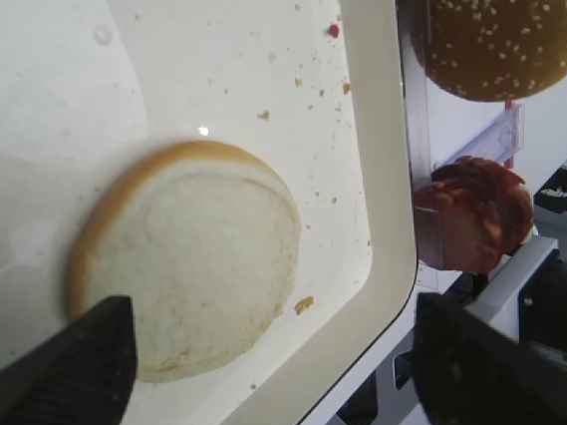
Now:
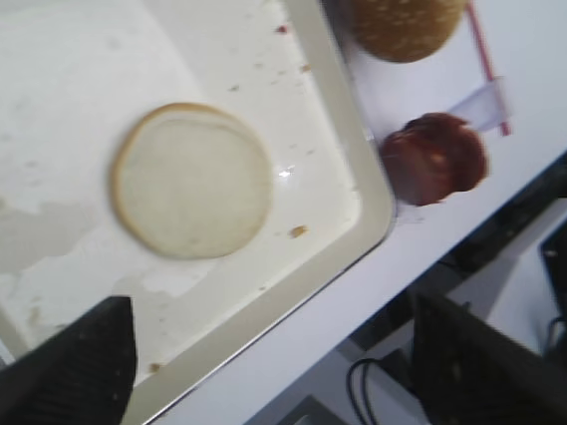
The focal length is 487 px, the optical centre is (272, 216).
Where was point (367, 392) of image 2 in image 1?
out of view
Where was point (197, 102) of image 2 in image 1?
[212, 135]
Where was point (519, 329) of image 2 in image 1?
hidden
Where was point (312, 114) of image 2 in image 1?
[344, 150]
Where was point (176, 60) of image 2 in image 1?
[190, 68]
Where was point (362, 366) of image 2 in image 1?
hidden
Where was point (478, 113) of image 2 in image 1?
[491, 146]
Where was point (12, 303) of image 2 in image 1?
out of view
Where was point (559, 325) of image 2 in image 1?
hidden
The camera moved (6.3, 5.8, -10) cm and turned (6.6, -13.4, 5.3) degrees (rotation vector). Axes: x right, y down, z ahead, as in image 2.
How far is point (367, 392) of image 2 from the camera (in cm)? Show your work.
Same point in image 1: out of view, so can't triangulate
Depth by eye: about 52.0 cm
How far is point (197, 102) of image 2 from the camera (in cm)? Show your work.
Same point in image 1: (212, 135)
Lens distortion: small
With the camera's turn undone = (212, 135) rotated by (-6.6, 13.4, -5.3) degrees = (322, 193)
Shift in x = 322 - 197 = 125 px
Pixels from centre = 322 - 272 = 50 px
Depth = (focal length * move right - pixels from centre * move ahead) / shift = (487 * 6.3 - 50 * (-10)) / 125 = (3068.1 - (-500)) / 125 = 3568.1 / 125 = 28.5 cm
